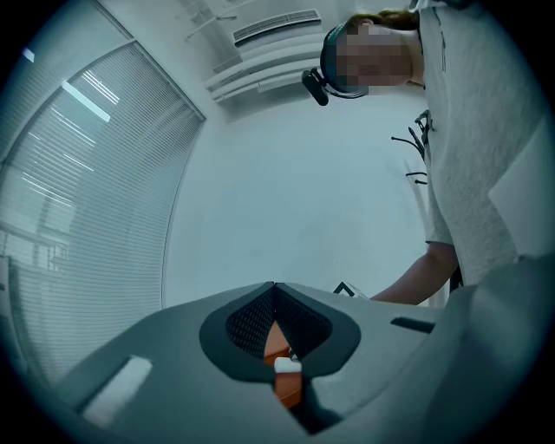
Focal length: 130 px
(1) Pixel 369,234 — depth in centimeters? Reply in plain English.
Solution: Pixel 369,234 sits about 63.4cm away.
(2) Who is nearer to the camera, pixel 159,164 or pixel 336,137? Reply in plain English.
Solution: Closer: pixel 159,164
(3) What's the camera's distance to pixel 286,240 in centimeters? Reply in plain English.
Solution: That's 79.0cm.
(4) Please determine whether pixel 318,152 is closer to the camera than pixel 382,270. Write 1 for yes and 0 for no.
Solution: 0
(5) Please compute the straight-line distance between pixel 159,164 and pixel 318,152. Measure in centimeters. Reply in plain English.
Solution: About 114.6cm.
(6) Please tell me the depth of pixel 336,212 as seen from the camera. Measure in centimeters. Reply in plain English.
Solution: Pixel 336,212 sits about 73.1cm away.
